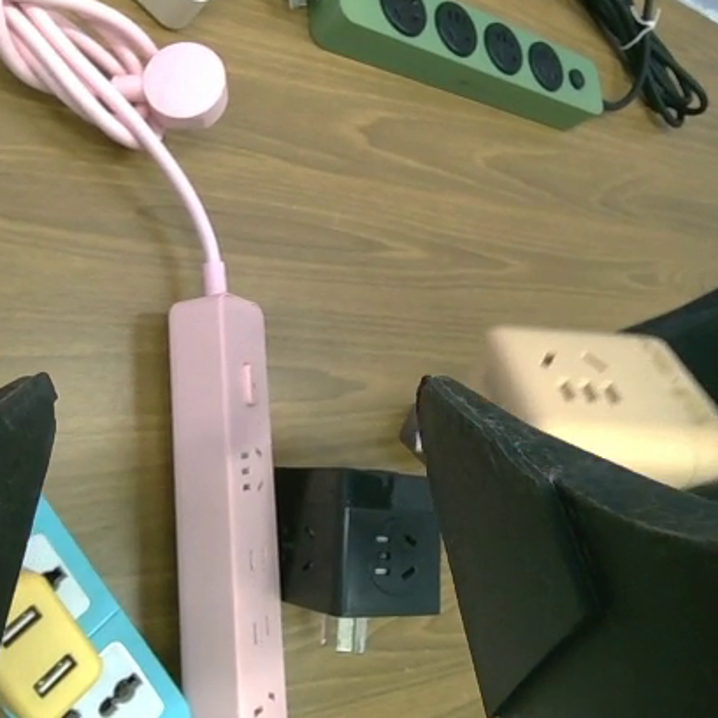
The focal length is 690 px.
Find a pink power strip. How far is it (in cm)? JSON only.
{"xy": [232, 655], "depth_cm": 26.0}
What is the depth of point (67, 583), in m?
0.24
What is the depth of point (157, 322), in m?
0.31
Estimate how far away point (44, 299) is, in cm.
28.6
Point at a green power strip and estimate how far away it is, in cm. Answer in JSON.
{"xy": [376, 18], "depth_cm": 38.9}
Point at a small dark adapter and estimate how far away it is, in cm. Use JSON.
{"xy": [357, 531], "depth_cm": 27.4}
